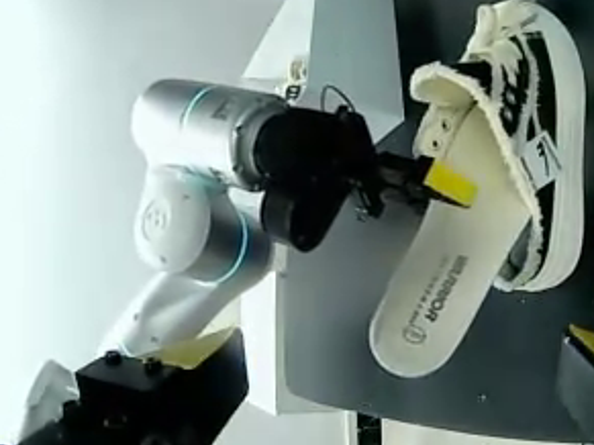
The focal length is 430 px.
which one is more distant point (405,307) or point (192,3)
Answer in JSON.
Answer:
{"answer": "point (192,3)"}
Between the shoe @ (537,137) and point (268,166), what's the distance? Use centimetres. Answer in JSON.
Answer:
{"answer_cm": 21.8}
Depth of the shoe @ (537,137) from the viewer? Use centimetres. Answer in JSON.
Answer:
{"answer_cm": 26.4}
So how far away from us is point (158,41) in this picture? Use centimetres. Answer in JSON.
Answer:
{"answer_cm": 171.7}
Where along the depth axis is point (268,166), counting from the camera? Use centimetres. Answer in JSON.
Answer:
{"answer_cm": 36.5}
